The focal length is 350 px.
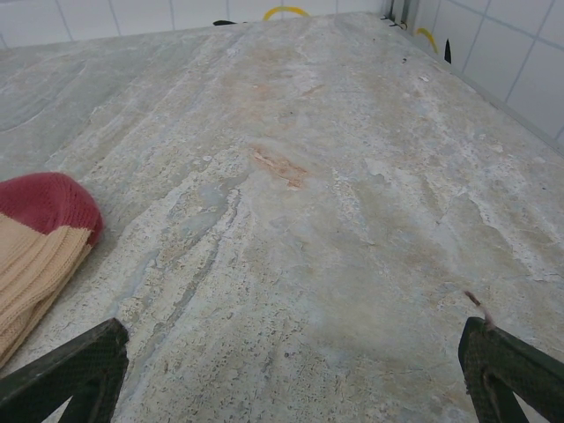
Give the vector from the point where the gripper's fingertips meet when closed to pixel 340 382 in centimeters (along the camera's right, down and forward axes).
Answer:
(1.9, 3.0, 3.5)

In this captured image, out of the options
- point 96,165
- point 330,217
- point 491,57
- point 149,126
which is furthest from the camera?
point 491,57

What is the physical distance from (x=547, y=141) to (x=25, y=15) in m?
0.564

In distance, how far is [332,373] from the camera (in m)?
0.133

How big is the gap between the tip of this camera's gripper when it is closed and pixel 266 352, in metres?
0.050

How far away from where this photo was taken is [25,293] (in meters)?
0.151

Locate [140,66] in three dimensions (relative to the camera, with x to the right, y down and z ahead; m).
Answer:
(-0.146, -0.147, 0.346)

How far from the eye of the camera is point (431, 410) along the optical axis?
123mm

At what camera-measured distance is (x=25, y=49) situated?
0.391 metres

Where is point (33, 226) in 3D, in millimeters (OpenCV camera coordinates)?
(-129, 8, 174)

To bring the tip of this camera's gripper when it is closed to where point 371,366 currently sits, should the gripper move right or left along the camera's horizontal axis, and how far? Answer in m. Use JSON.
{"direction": "right", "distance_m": 0.032}

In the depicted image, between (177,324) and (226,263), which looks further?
(226,263)

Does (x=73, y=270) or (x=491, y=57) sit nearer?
(x=73, y=270)

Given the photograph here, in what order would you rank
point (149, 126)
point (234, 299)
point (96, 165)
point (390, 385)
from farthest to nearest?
point (149, 126) > point (96, 165) > point (234, 299) > point (390, 385)

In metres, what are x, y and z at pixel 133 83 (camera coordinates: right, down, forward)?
(-0.142, -0.120, 0.319)

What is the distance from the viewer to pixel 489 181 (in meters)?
0.209

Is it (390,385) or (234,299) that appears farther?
(234,299)

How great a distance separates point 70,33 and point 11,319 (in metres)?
0.436

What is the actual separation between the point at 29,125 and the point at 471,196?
32.6 centimetres

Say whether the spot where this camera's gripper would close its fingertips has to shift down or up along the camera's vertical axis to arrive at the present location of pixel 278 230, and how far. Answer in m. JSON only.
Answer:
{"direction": "up", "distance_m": 0.025}

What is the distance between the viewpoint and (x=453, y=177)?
0.212 m

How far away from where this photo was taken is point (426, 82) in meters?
0.302

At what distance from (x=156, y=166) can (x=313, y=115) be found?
123mm

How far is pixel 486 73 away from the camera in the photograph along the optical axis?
0.371 metres

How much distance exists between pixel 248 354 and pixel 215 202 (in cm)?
9.3

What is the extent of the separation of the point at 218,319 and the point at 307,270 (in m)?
0.047

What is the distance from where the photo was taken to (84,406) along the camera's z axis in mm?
81
